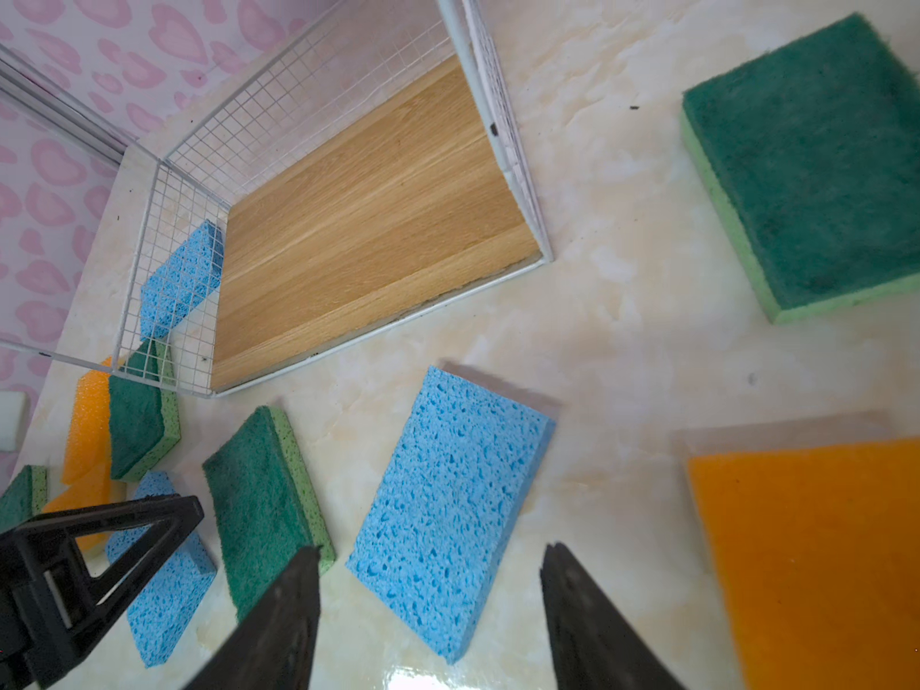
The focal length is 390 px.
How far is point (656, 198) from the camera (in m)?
0.209
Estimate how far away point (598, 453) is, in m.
0.187
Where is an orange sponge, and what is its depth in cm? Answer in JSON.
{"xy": [840, 533], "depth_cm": 12.8}
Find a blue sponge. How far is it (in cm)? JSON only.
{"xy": [468, 453], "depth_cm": 20.4}
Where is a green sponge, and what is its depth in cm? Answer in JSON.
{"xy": [843, 180], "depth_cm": 15.6}
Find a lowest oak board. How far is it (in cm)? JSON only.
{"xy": [387, 221], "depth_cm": 28.4}
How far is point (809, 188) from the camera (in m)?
0.161
